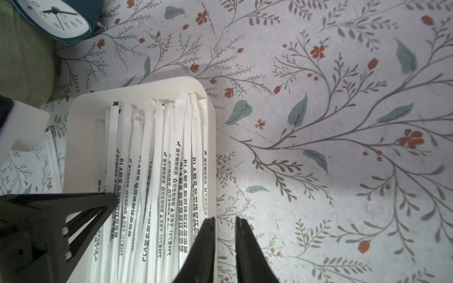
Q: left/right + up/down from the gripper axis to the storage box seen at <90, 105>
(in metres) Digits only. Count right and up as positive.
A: -0.178, 0.032
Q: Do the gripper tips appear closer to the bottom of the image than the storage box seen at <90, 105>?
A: yes
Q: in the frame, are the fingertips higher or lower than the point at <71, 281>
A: higher
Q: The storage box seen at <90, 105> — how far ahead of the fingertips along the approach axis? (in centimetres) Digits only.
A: 14.1
